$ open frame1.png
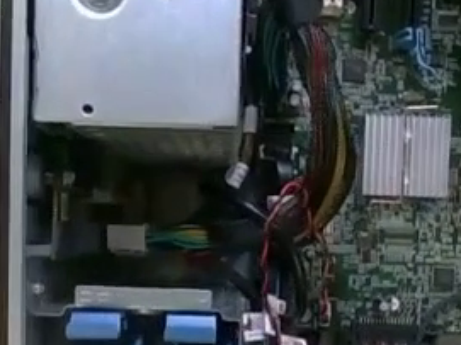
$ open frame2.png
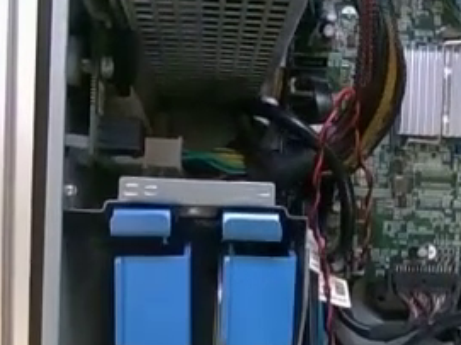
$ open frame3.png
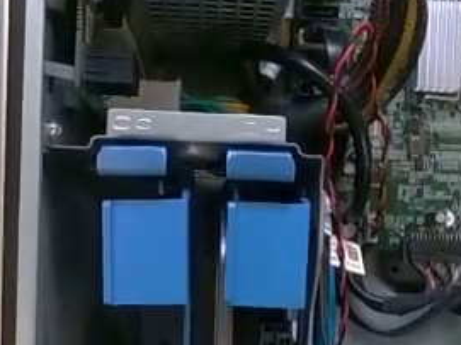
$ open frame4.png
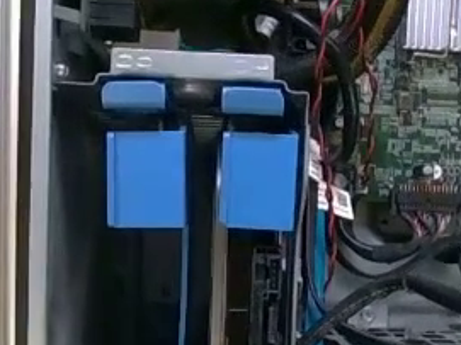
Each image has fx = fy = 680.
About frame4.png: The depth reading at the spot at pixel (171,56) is 188 millimeters.
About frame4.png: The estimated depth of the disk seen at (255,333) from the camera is 188 millimeters.
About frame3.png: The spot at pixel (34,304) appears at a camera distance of 154 millimeters.
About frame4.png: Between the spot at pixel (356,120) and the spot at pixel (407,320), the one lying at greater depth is the spot at pixel (407,320).
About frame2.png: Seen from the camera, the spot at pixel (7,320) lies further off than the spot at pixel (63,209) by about 154 millimeters.
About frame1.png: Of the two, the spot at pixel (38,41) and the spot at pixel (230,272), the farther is the spot at pixel (230,272).
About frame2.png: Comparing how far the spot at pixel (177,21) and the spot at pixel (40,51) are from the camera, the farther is the spot at pixel (177,21).
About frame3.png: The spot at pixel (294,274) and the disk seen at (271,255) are 8 millimeters apart.
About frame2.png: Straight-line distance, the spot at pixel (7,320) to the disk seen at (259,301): 196 millimeters.
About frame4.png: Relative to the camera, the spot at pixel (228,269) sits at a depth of 190 millimeters.
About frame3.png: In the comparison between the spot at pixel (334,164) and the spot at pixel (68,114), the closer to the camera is the spot at pixel (68,114).
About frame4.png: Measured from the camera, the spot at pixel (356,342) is 261 millimeters away.
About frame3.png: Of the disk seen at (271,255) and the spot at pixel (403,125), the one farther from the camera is the spot at pixel (403,125).
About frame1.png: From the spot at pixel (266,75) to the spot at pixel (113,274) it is 128 millimeters.
